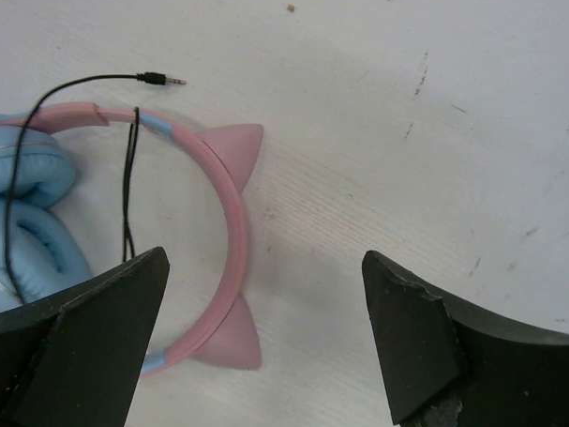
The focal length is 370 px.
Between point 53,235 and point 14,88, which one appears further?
point 14,88

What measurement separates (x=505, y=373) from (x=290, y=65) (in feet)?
0.844

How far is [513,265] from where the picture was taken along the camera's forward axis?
0.813ft

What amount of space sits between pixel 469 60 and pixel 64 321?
11.52 inches

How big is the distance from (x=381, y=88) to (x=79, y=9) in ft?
0.815

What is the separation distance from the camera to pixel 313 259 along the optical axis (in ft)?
0.846

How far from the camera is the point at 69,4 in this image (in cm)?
29.4

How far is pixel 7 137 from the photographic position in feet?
0.705

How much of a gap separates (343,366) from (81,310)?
0.661 feet

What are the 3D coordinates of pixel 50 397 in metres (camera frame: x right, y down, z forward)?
(-0.049, 0.038, 0.075)

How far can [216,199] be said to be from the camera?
10.53 inches

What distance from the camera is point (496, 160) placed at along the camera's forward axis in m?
0.256

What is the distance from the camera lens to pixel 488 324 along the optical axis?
79 mm

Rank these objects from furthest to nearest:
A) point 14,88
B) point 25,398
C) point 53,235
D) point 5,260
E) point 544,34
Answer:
1. point 14,88
2. point 544,34
3. point 53,235
4. point 5,260
5. point 25,398

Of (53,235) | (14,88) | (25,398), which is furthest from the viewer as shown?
(14,88)

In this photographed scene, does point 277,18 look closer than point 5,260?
No

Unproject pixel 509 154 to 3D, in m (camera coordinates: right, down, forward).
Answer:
(0.157, -0.041, 0.256)

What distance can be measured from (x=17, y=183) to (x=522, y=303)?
1.089ft

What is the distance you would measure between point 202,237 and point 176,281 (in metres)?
0.036

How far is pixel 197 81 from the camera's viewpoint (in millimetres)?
278

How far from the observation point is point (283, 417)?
0.248 m

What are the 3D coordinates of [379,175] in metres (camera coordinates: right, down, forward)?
(0.067, -0.027, 0.261)

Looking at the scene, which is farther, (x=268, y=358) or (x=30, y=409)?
(x=268, y=358)
